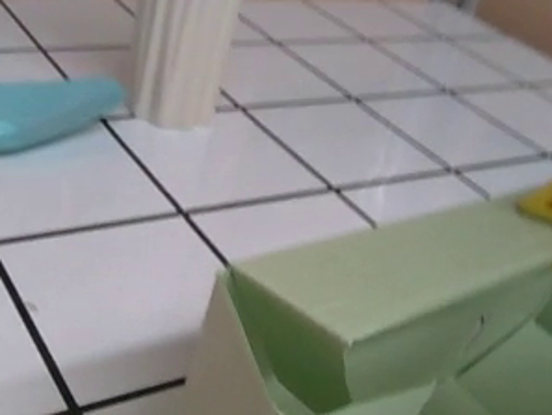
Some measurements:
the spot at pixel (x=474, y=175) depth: 488 mm.
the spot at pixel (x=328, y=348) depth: 152 mm.
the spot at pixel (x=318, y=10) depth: 713 mm.
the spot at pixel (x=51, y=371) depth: 258 mm.
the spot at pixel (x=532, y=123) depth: 594 mm.
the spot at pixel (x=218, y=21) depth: 413 mm.
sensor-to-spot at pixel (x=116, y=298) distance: 300 mm.
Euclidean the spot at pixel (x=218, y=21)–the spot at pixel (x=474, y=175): 193 mm.
